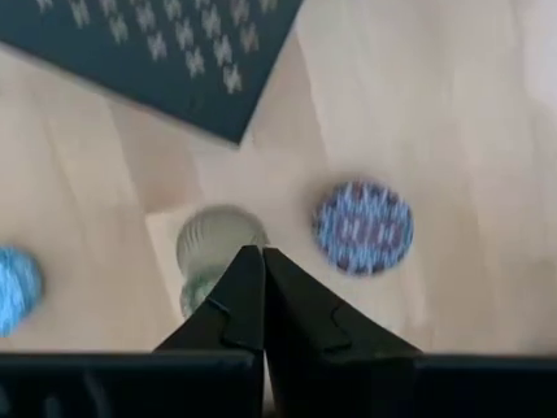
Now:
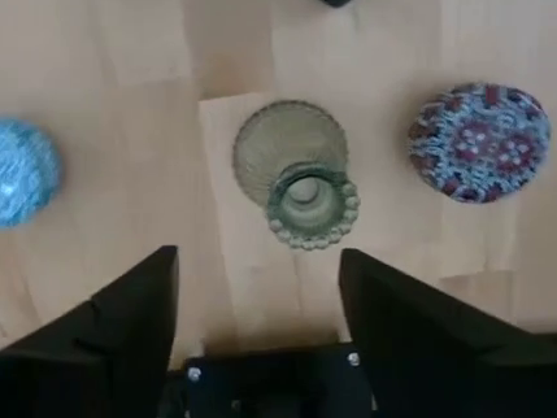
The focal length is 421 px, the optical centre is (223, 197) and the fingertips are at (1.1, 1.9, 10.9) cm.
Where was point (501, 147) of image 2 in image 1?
[374, 231]
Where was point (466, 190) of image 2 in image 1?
[357, 266]
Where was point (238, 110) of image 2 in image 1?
[175, 219]
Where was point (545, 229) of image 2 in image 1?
[448, 286]
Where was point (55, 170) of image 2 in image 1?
[35, 282]
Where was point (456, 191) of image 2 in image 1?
[349, 268]
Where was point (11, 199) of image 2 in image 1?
[0, 312]
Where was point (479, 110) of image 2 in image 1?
[351, 205]
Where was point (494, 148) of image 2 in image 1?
[369, 232]
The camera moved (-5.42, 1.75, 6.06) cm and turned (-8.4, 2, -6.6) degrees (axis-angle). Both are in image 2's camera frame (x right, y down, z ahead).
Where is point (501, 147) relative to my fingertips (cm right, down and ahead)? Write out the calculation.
In image 1: (374, 231)
Lens distortion: small
Without the rotation = (374, 231) rotated by (8.4, -2, 6.6) degrees = (356, 185)
Parallax in x = 356 - 501 = -145 px
Pixels from centre = 356 - 223 = 133 px
Depth = (focal length · move right - pixels from centre · move ahead) / parallax = (421 · (-5.42) - 133 · 6.06) / (-145) = (-2281.82 - 805.98) / (-145) = -3087.8 / (-145) = 21.3 cm
Right of the camera ≈ 14.2 cm
Down from the camera ≈ -2.6 cm
Offset = (right, down, depth) - fingertips = (14.2, -2.6, 21.3) - (1.1, 1.9, 10.9) = (13.1, -4.5, 10.4) cm
Would closing now pinch that exact spot? no
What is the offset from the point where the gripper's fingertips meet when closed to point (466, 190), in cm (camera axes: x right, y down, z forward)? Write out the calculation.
In image 1: (357, 266)
Lens distortion: small
Without the rotation = (357, 266) rotated by (8.4, -2, 6.6) degrees = (334, 217)
Parallax in x = 334 - 466 = -132 px
Pixels from centre = 334 - 223 = 111 px
Depth = (focal length · move right - pixels from centre · move ahead) / parallax = (421 · (-5.42) - 111 · 6.06) / (-132) = (-2281.82 - 672.66) / (-132) = -2954.48 / (-132) = 22.4 cm
Right of the camera = (x - centre x) · depth / focal length = (466 - 223) · 22.4 / 421 = 12.9 cm
Down from the camera = (y - centre y) · depth / focal length = (190 - 197) · 22.4 / 421 = -0.4 cm
Offset = (right, down, depth) - fingertips = (12.9, -0.4, 22.4) - (1.1, 1.9, 10.9) = (11.8, -2.3, 11.5) cm
Would closing now pinch that exact spot? no
